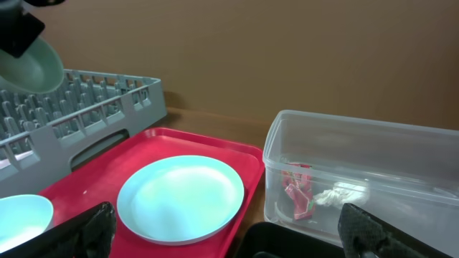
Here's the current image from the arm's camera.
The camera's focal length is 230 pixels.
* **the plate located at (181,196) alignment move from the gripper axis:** 7.3 cm to the left / 17.5 cm down
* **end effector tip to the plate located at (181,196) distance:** 28.5 cm
